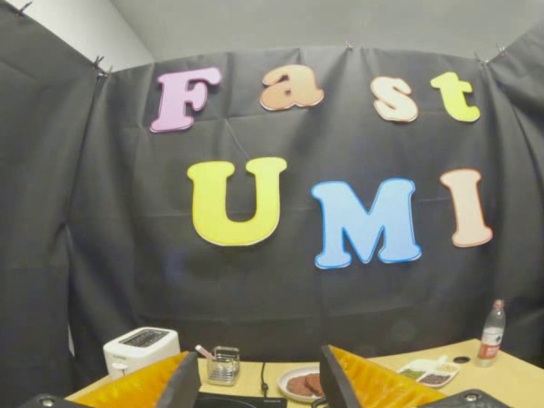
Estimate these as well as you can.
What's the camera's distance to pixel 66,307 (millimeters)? 814 millimeters
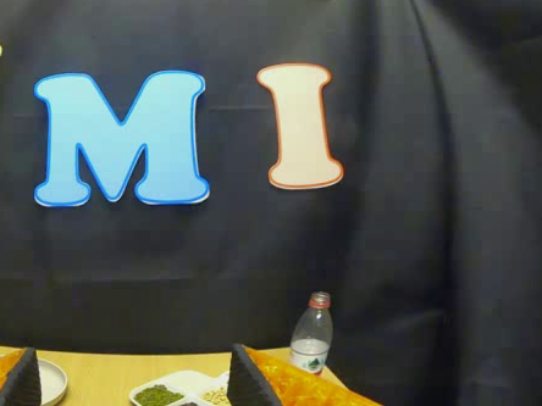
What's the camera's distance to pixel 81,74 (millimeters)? 696 millimeters
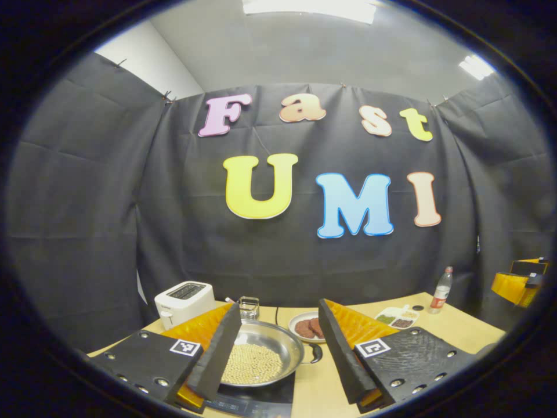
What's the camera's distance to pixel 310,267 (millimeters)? 778 millimeters
